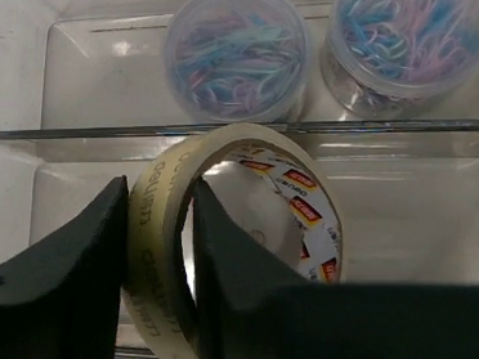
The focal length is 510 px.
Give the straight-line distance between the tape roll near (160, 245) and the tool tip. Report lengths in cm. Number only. 3.0
